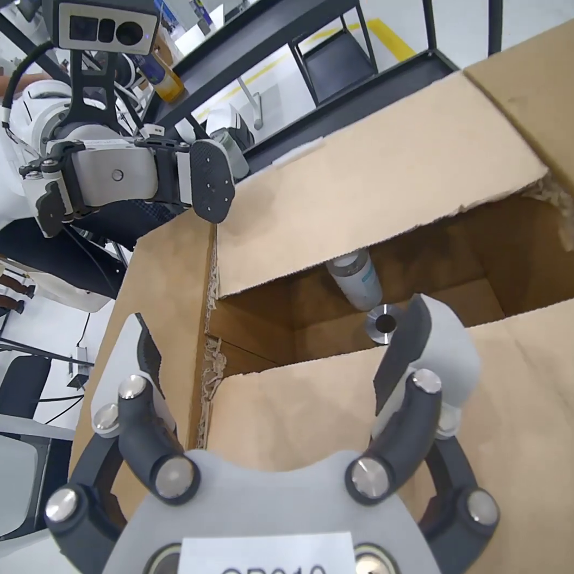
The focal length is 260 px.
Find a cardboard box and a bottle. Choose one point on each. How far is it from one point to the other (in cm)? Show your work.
Cardboard box: pixel (308, 389), depth ≈ 14.7 cm
Bottle: pixel (354, 274), depth ≈ 22.6 cm
Offset across the image ≈ 8.4 cm
Depth offset = 22.6 − 14.7 = 7.9 cm
Total distance = √(offset across the image² + depth offset²) = √(8.4² + 7.9²) = 11.5 cm
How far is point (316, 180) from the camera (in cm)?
20.3
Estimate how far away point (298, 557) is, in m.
0.05
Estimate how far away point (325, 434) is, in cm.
13.3
